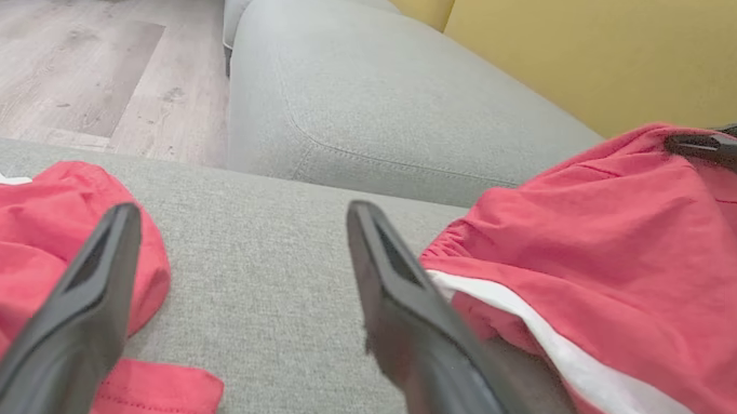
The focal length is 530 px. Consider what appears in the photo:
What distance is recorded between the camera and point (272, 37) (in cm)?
99.1

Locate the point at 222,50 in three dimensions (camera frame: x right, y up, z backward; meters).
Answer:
(-0.565, 0.616, -1.984)

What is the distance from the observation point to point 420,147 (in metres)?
0.648

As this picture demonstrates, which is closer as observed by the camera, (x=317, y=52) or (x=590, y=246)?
(x=590, y=246)

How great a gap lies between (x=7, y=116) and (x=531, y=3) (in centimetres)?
122.7

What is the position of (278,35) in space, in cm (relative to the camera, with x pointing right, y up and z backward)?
(-17.0, 33.0, -98.9)

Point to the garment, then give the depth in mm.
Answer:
[684, 272], 300 mm

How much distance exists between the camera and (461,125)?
0.717 m

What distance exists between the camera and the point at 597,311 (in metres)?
0.273

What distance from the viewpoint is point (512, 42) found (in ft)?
4.329

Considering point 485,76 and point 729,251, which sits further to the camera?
point 485,76

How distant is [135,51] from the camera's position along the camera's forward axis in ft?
5.566

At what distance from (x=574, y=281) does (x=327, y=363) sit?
0.144 metres

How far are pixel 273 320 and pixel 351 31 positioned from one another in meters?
0.902

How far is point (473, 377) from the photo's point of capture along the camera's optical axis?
0.271ft

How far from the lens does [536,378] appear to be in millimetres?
277

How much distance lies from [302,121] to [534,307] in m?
0.430

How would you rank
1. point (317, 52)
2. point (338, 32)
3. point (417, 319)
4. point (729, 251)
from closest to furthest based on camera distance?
point (417, 319) → point (729, 251) → point (317, 52) → point (338, 32)
